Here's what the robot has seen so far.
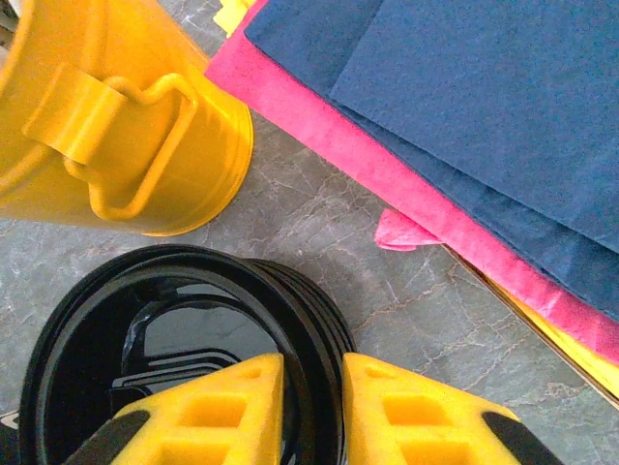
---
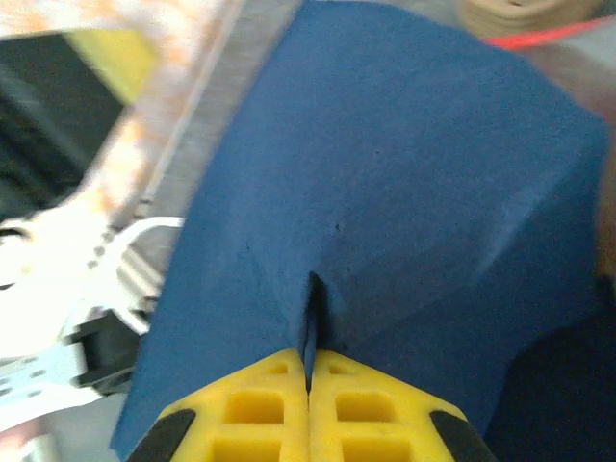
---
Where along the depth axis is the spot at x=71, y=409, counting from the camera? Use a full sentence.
The spot at x=71, y=409 sits 60.9 centimeters from the camera.
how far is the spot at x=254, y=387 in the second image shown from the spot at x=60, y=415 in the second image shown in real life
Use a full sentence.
The actual distance between the spot at x=60, y=415 in the second image shown and the spot at x=254, y=387 in the second image shown is close to 74.2 centimeters.
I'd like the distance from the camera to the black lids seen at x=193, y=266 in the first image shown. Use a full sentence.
From the look of it, the black lids seen at x=193, y=266 in the first image shown is 10.7 centimeters from the camera.
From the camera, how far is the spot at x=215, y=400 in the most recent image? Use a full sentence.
The spot at x=215, y=400 in the most recent image sits 6.7 centimeters from the camera.
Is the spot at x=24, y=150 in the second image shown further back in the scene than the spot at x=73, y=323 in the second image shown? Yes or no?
no
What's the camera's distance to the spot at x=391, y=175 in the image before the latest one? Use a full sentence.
Looking through the camera, the spot at x=391, y=175 in the image before the latest one is about 10.0 centimeters away.
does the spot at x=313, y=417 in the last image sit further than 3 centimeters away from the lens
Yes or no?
yes
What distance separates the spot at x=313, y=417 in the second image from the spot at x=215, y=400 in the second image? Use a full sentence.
The vector from the spot at x=313, y=417 in the second image to the spot at x=215, y=400 in the second image has a length of 1.8 centimeters.
